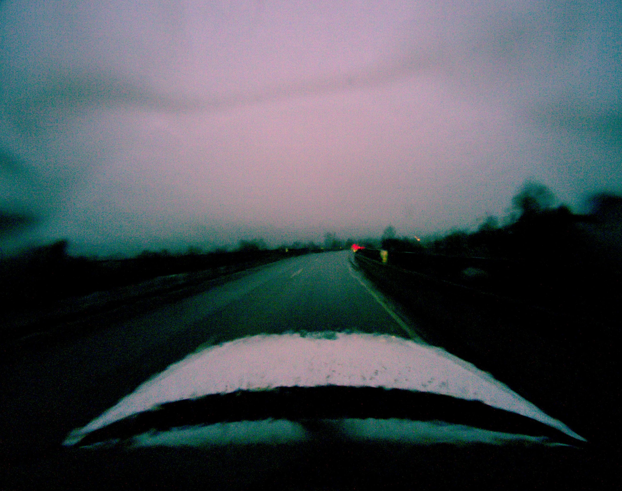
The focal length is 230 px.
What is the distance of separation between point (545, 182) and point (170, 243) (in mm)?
28692

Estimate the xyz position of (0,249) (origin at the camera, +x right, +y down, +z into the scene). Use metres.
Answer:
(-7.22, 0.12, 5.35)

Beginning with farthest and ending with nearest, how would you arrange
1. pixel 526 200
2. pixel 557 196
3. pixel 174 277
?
pixel 526 200, pixel 557 196, pixel 174 277

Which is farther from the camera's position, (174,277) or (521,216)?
(521,216)

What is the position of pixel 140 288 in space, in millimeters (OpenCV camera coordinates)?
(-6113, 1546, 8155)

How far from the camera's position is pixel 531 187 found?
809 inches

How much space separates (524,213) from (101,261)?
1156 inches

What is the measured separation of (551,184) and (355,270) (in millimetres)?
19588

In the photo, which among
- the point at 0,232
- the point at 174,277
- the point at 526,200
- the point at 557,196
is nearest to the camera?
the point at 0,232

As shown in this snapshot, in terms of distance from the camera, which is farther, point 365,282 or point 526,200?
point 526,200

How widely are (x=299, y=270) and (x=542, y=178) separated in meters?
22.8

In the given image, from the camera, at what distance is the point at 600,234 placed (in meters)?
3.35

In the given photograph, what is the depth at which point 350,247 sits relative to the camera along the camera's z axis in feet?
95.2

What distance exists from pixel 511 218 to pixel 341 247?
5737cm

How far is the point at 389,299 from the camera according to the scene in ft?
34.0

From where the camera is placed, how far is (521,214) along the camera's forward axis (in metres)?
21.3

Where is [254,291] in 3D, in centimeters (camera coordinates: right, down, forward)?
(-205, 158, 788)

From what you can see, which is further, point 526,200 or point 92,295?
point 526,200

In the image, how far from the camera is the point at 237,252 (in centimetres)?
1905

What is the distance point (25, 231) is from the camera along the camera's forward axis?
2215 cm

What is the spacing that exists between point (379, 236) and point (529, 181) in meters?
19.7

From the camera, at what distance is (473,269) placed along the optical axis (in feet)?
19.6

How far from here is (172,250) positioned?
31.7 feet
